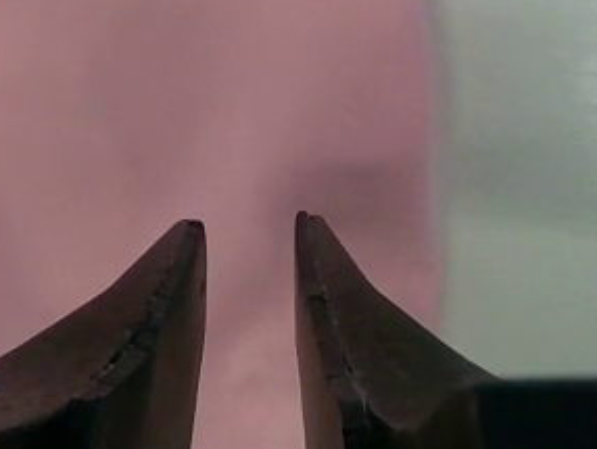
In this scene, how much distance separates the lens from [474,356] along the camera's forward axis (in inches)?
7.95

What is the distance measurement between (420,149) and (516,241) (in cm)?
3.0

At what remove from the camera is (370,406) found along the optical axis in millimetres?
70

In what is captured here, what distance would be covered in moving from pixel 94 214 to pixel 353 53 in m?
0.077

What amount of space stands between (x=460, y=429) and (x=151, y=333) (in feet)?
0.204

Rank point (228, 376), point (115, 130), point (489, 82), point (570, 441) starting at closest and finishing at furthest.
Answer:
point (570, 441), point (489, 82), point (115, 130), point (228, 376)

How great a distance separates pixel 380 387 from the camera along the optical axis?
7.7 cm

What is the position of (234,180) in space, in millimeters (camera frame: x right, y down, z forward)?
(-15, -10, 190)

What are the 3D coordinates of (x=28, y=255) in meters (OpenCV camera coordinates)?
(-0.070, 0.008, 0.214)

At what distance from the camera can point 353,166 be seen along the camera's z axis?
185 millimetres

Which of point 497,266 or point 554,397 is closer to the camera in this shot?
point 554,397

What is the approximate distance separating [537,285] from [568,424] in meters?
0.162

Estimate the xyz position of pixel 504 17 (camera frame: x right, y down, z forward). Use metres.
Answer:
(0.041, -0.041, 0.163)

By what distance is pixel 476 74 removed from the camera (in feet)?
0.556

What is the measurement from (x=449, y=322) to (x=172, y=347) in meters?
0.099

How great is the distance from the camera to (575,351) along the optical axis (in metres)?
0.196

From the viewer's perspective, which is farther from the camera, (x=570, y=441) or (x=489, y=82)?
(x=489, y=82)

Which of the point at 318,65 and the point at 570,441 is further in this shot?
the point at 318,65

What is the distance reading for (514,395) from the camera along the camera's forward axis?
0.035 meters

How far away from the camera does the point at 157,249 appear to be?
0.419 feet

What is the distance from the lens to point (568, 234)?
18.3cm

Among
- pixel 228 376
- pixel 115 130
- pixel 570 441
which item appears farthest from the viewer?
pixel 228 376

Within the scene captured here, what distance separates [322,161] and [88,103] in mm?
56
